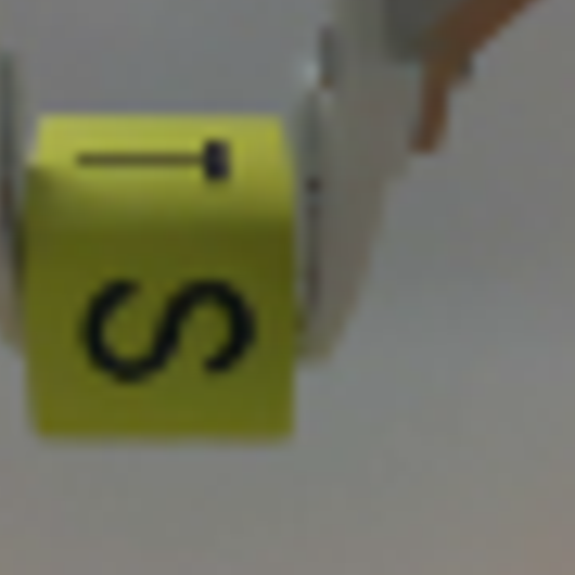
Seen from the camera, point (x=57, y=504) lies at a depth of 13.5 inches.
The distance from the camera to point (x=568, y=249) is 13.0 inches.
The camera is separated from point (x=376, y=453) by 14.1 inches.
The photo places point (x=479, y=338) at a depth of 13.4 inches.
